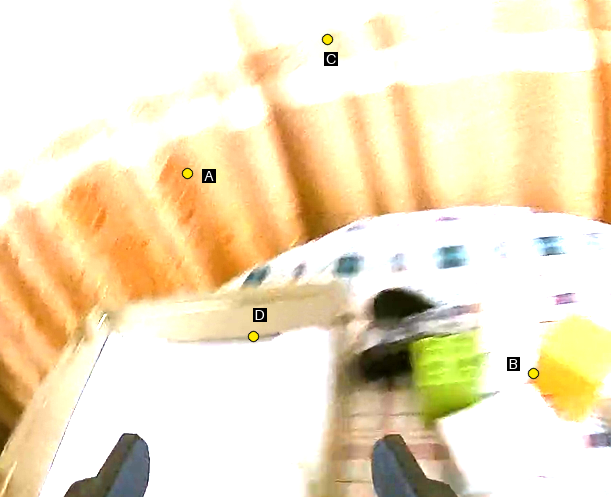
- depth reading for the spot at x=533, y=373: 19.0 cm
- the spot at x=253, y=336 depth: 28.6 cm
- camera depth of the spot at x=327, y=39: 35.0 cm
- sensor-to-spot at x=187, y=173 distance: 48.3 cm
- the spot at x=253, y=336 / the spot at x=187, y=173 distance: 27.1 cm
